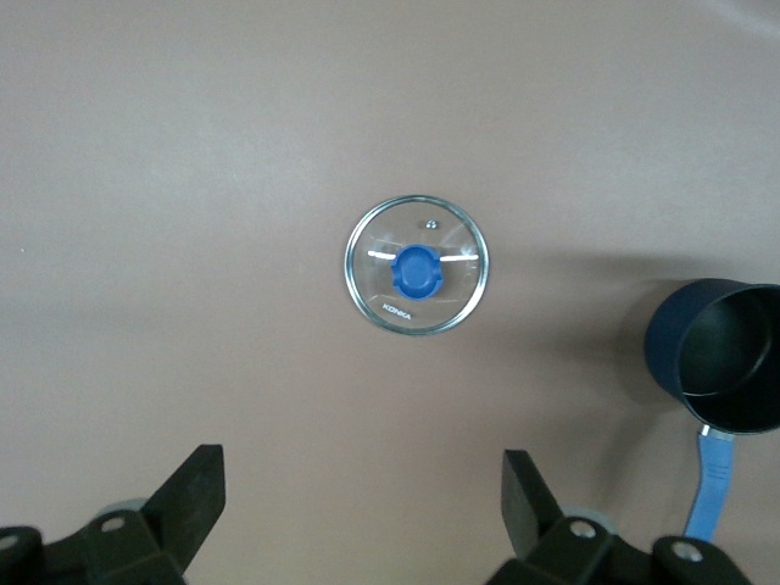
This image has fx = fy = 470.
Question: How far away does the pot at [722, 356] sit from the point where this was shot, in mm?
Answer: 584mm

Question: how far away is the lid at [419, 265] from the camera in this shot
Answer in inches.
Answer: 20.6in

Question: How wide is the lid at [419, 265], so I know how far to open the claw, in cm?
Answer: 17.4cm

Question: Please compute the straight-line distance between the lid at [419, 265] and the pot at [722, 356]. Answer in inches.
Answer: 15.8in

